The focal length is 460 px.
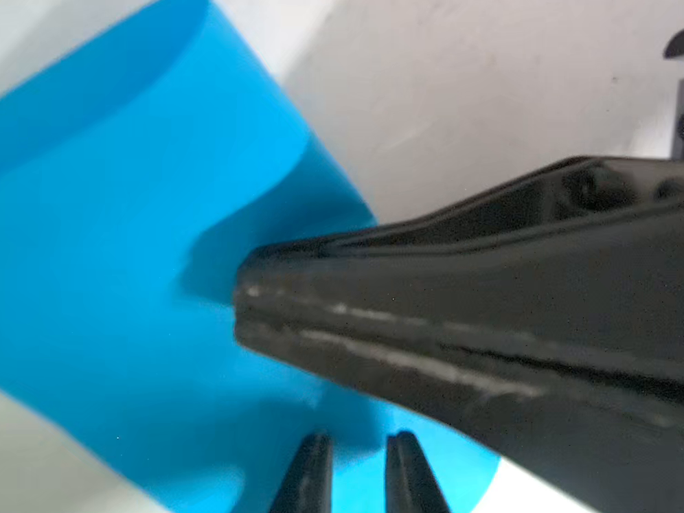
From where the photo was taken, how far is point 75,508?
91mm

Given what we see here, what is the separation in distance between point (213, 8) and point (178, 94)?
14 mm

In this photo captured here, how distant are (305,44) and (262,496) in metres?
0.089

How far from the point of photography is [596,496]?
6.6cm

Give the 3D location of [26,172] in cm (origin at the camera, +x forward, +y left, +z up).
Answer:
(6.5, 4.4, 1.1)

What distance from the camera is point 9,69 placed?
0.198 ft

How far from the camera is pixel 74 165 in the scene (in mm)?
68

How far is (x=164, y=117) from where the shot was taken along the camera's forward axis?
0.071 meters

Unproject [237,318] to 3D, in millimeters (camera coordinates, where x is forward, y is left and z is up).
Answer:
(87, 19, -10)

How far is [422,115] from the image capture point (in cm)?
9.8

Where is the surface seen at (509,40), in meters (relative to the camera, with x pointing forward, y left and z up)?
(0.104, -0.040, 0.049)

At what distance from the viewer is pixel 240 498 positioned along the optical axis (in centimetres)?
10.6

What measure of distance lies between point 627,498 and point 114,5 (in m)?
0.095

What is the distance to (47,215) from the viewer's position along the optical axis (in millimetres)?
68

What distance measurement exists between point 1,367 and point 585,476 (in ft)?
0.282

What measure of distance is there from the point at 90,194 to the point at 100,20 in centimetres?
2.4

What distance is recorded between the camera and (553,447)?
0.066 metres

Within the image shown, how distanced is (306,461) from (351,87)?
0.066m
